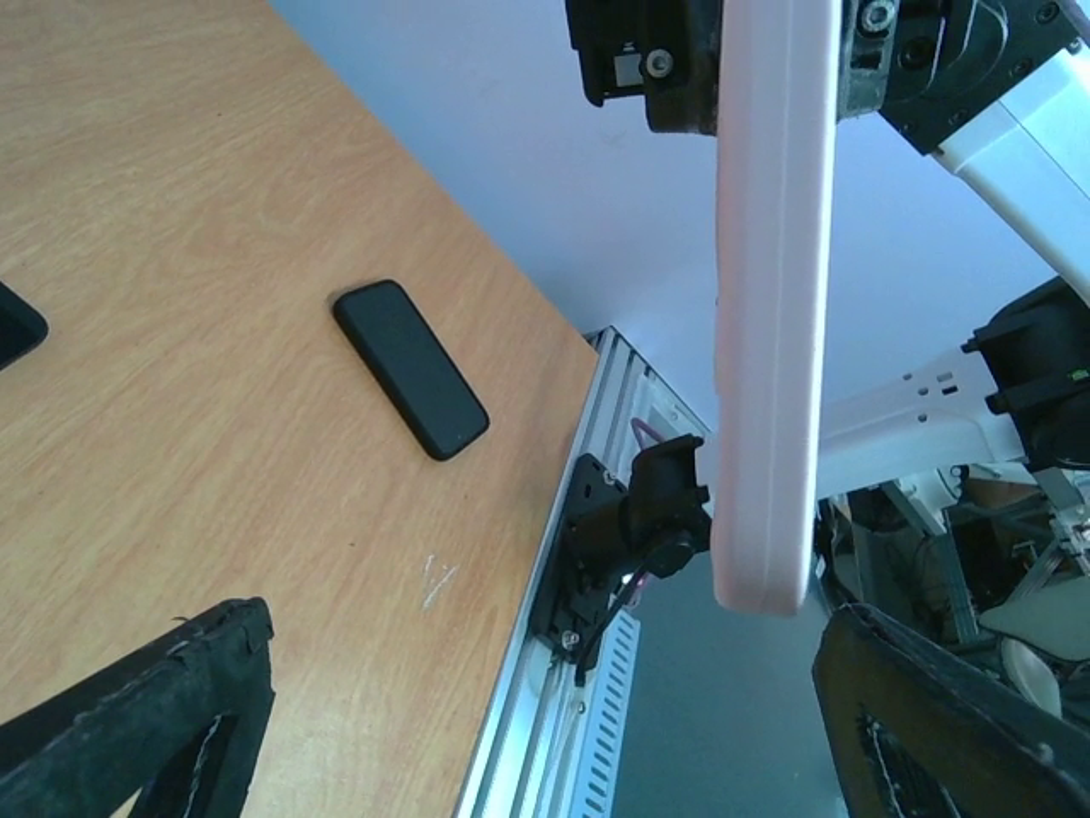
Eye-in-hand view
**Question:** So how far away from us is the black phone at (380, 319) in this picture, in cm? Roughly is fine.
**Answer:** I'd estimate 52 cm.

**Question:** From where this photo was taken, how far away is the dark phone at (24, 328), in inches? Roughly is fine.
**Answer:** The depth is 14 in.

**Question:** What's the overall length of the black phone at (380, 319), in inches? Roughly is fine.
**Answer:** I make the black phone at (380, 319) about 6 in.

